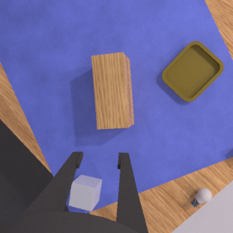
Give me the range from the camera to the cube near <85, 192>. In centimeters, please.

40.8 centimeters

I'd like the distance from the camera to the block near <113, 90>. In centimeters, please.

36.4 centimeters

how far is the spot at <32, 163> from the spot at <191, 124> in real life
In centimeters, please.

72.7 centimeters

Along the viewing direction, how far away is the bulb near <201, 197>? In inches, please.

15.0 inches

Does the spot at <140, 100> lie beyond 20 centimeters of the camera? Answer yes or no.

yes

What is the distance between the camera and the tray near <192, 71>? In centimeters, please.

38.8 centimeters

